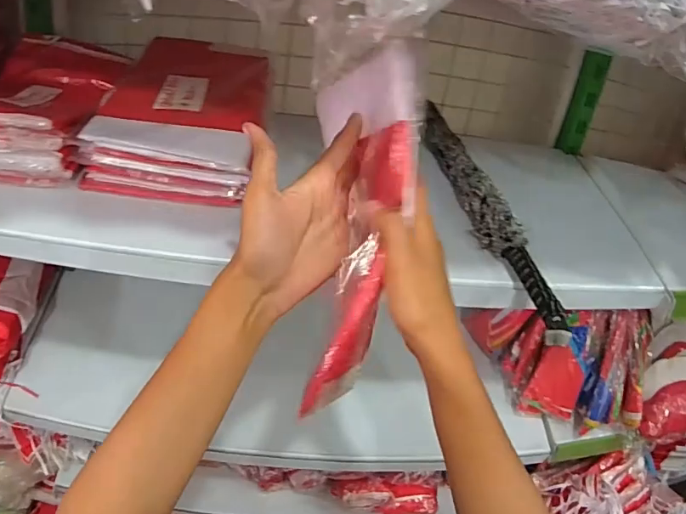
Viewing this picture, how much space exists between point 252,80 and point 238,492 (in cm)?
80.6

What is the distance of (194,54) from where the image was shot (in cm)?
66.4

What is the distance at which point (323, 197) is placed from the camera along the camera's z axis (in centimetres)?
36.1

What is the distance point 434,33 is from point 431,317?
51.9 centimetres

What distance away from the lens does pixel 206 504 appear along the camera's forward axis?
1.013m

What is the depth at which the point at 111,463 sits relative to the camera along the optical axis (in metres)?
0.285

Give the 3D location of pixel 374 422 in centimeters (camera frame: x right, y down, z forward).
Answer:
(5.5, 25.7, 78.8)

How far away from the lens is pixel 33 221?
0.465 m

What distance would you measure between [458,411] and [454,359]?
38mm

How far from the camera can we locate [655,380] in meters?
0.786

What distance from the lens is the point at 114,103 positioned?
538 mm

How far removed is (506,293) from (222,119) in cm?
36.7

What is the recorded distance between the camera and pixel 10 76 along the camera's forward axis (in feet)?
1.956

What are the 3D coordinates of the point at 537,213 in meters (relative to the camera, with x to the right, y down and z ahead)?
(0.269, -0.052, 0.686)

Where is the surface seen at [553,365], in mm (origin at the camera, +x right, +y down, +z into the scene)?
(341, 179, 784)

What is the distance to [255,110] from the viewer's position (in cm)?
59.5

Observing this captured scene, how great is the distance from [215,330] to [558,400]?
66.8cm

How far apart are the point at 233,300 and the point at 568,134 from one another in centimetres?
70.3
